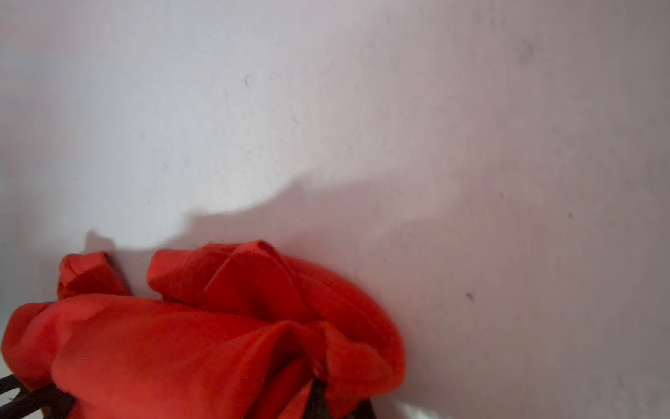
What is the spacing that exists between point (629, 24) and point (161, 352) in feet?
0.555

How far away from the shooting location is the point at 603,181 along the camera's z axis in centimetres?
6.7

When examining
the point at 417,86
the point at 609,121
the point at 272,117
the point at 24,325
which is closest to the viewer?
the point at 609,121

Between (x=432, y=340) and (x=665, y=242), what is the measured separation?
0.192 ft

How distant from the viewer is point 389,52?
0.090m

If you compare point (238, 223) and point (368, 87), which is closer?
point (368, 87)

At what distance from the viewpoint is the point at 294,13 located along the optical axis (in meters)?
0.105

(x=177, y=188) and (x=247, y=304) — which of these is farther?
(x=177, y=188)

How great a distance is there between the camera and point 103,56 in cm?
16.9

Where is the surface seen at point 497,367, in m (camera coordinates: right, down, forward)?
(0.046, 0.042, 0.081)

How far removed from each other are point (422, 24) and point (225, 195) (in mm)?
95

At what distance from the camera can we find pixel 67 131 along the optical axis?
19.8cm

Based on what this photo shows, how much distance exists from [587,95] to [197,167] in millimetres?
139

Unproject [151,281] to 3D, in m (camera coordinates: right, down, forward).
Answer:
(-0.089, 0.033, 0.138)

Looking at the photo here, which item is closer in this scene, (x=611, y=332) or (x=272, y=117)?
(x=611, y=332)

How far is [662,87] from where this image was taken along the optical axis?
0.203ft

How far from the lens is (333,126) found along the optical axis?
0.326 feet

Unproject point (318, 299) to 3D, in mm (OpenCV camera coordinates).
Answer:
(-6, 29, 98)

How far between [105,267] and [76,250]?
60 millimetres

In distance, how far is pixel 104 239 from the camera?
183 mm

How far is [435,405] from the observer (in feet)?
0.295

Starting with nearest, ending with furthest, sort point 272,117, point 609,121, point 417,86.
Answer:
point 609,121 → point 417,86 → point 272,117

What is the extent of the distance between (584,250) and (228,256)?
4.45 inches
